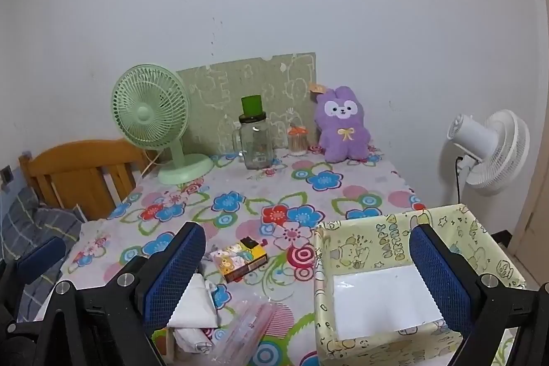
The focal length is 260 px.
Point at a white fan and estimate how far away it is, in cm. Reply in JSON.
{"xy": [496, 145], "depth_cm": 62.1}
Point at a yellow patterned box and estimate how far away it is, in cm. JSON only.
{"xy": [349, 246], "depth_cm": 29.3}
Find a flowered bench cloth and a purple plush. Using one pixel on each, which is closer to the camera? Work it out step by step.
Flowered bench cloth: pixel (275, 205), depth: about 50.4 cm
Purple plush: pixel (339, 114), depth: about 67.1 cm
Comparison: 50.4 < 67.1
Closer: flowered bench cloth
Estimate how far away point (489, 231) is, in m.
1.050
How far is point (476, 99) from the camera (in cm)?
78.2
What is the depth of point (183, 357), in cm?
20.3
